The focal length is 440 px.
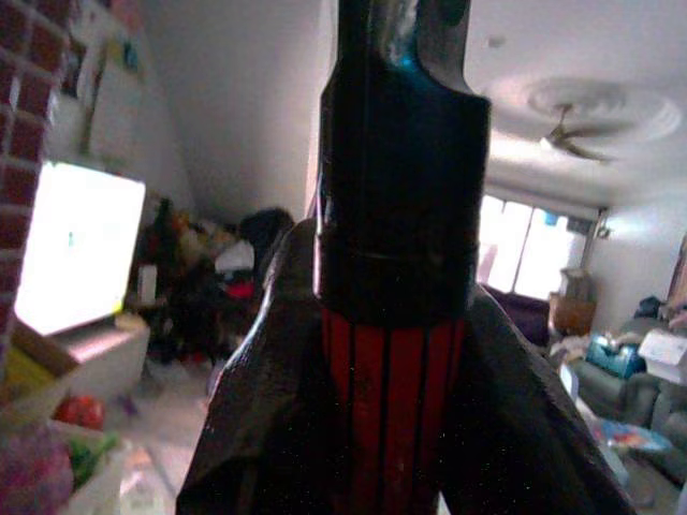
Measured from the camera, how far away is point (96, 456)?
0.972 metres

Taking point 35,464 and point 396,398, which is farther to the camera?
point 35,464

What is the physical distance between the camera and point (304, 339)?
0.061 metres

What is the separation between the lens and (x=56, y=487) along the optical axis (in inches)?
32.76

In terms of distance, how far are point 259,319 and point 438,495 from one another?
0.038m

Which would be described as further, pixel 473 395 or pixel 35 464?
pixel 35 464

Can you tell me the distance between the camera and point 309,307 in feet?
0.214

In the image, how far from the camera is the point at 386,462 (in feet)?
0.205

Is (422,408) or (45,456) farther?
(45,456)

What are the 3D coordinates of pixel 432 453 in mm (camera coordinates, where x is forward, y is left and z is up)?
(63, -12, -29)

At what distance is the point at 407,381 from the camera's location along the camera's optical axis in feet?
0.191

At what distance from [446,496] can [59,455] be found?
41.31 inches

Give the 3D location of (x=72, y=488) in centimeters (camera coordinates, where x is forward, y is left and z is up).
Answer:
(88.2, 54.8, -47.2)

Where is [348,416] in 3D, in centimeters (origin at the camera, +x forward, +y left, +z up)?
(6.1, 0.0, -2.3)

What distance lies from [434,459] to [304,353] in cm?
2.5

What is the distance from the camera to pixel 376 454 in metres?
0.062

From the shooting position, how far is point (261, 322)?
6.5cm

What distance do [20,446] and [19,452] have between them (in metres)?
0.011

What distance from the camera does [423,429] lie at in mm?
61

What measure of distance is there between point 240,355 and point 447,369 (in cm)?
2.8
